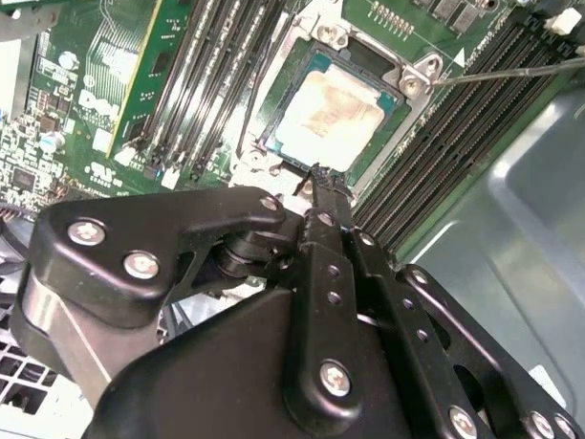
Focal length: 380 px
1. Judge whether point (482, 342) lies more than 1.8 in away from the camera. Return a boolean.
true
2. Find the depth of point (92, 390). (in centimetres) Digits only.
6.3
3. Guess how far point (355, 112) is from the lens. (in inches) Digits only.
7.1
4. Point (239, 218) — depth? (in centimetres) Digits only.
10.1
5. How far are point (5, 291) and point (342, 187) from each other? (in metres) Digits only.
0.237
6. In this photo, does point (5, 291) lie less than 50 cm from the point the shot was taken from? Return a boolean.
true
